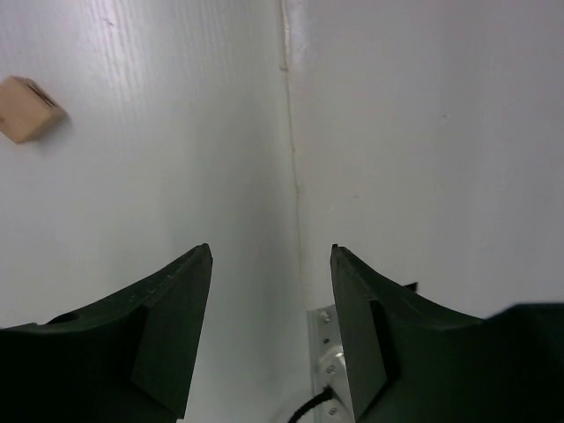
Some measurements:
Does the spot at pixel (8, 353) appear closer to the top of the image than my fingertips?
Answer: Nope.
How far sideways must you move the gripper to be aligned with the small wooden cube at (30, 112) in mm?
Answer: left: 149
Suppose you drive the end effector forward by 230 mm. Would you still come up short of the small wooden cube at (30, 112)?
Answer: Nope.
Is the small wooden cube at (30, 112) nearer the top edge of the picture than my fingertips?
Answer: Yep.
